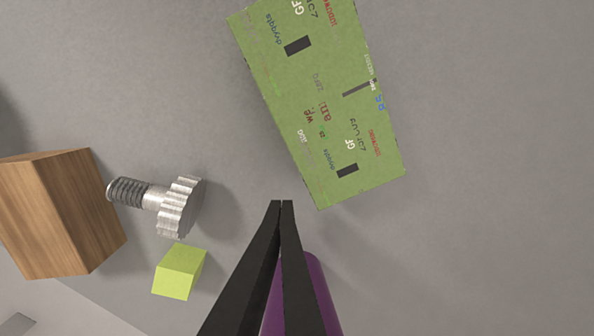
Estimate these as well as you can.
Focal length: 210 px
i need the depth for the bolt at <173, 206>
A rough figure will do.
approximately 14 cm

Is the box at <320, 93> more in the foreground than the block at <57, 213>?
yes

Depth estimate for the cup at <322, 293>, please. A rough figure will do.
approximately 16 cm

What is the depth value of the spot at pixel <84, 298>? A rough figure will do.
approximately 123 cm

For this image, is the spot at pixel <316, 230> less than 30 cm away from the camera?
yes

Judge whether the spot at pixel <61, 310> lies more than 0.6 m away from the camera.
yes

